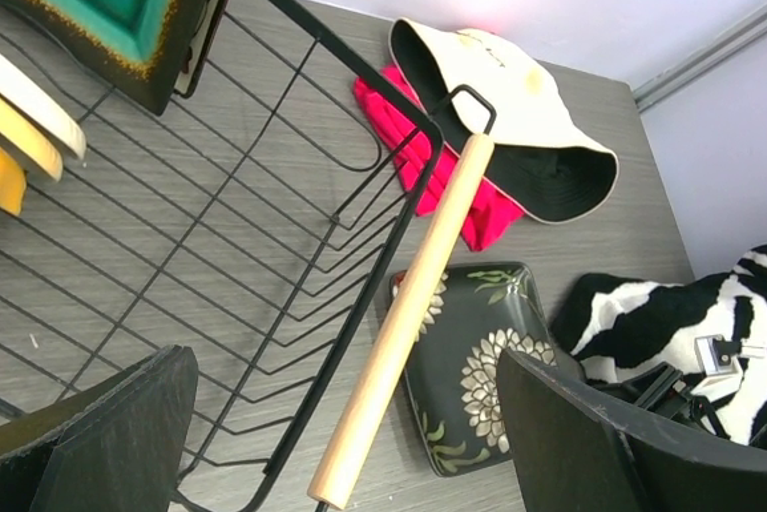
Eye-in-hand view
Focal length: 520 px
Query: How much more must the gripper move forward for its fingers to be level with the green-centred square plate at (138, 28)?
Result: approximately 317 mm
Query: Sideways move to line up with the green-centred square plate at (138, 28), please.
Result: left 156 mm
